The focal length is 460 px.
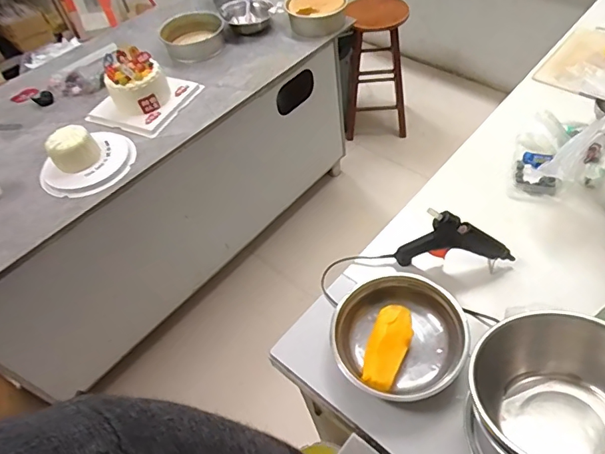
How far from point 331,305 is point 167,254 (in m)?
0.879

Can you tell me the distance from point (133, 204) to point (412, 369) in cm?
96.8

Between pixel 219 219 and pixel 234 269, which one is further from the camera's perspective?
pixel 234 269

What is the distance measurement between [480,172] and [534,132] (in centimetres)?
15.2

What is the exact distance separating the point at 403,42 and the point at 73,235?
2.073 m

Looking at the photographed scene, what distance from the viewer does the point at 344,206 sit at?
203.2cm

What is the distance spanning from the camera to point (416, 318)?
80.8cm

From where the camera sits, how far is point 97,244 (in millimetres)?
1406

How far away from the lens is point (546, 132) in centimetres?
97.2

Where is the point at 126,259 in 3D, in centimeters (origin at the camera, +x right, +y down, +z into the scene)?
(-55.5, 10.2, 149.5)

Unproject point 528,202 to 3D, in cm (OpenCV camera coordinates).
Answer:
(47.9, -5.2, 93.3)

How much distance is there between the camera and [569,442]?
1.939 feet

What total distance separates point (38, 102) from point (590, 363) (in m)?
1.557

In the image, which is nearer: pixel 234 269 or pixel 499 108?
pixel 499 108

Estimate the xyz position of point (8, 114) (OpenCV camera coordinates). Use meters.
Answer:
(-0.860, -0.332, 1.414)

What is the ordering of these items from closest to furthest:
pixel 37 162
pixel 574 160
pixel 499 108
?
1. pixel 574 160
2. pixel 499 108
3. pixel 37 162

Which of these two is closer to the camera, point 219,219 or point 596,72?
point 596,72

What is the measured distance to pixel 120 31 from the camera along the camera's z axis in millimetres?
1860

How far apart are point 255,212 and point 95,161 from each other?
0.700 metres

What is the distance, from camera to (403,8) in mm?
1921

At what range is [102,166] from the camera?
1.235 metres

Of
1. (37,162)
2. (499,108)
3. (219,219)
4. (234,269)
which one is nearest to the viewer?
(499,108)

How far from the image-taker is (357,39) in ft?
6.538
